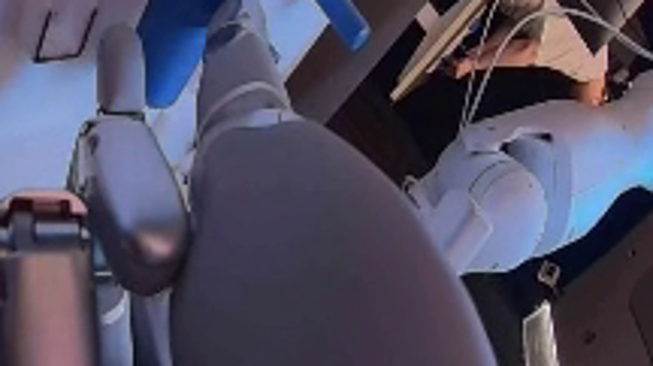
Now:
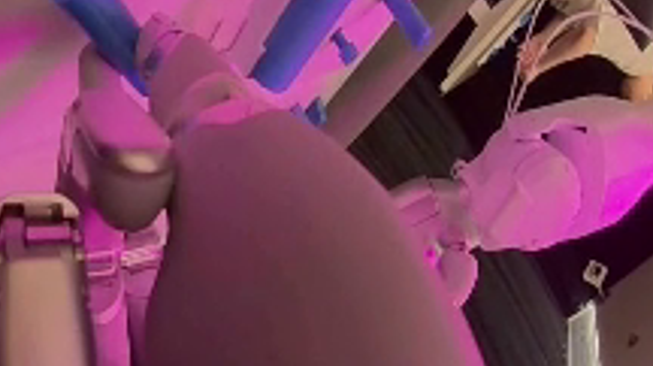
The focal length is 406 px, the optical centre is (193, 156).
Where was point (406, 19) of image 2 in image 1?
[342, 18]
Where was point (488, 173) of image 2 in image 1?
[441, 192]
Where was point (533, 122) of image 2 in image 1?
[491, 132]
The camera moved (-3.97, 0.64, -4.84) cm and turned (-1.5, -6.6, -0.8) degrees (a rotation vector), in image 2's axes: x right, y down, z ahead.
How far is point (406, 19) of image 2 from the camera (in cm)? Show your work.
Same point in image 1: (342, 18)
Lens distortion: too large to triangulate
Estimated depth ≈ 25.4 cm
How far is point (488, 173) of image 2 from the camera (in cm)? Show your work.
Same point in image 1: (441, 192)
Lens distortion: too large to triangulate
Estimated depth ≈ 34.2 cm
